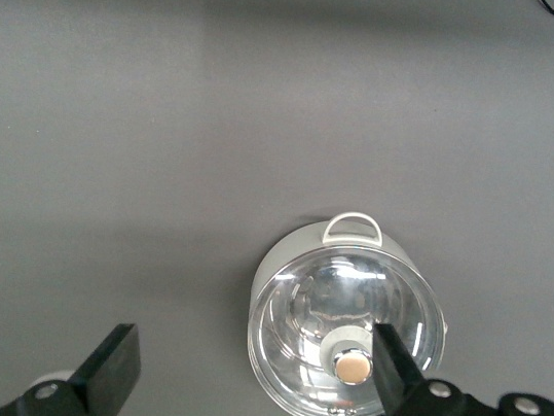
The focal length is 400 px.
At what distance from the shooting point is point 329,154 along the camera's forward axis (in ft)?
1.888

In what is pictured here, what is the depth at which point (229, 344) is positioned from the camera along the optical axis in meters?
0.636

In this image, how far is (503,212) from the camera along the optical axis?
0.590 meters

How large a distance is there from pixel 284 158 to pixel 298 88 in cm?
10.1

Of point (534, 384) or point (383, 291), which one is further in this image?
point (534, 384)

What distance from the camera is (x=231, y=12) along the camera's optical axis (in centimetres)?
53.9

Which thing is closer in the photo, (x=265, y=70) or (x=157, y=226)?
(x=265, y=70)

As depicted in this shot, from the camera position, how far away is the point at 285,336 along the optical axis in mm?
554

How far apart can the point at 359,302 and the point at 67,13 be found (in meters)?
0.584

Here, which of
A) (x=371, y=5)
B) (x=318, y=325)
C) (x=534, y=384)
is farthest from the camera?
(x=534, y=384)

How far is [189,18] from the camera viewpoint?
0.540m

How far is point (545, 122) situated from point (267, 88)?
0.400 m

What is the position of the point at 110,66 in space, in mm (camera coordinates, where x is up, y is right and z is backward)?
(200, -236, -553)

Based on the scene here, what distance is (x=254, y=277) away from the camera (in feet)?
1.901

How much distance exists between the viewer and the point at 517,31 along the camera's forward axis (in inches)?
21.25

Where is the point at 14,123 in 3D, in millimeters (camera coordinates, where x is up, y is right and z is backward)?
(124, -383, -569)

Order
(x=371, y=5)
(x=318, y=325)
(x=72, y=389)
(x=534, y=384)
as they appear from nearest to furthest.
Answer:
(x=72, y=389) → (x=371, y=5) → (x=318, y=325) → (x=534, y=384)

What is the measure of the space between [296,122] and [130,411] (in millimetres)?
543

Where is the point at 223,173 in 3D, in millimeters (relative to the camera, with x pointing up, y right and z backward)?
(51, -78, -582)

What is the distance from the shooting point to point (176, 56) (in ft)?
1.804

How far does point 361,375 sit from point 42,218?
50.3cm

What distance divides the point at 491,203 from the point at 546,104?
15.7 cm

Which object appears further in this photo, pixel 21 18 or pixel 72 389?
pixel 21 18
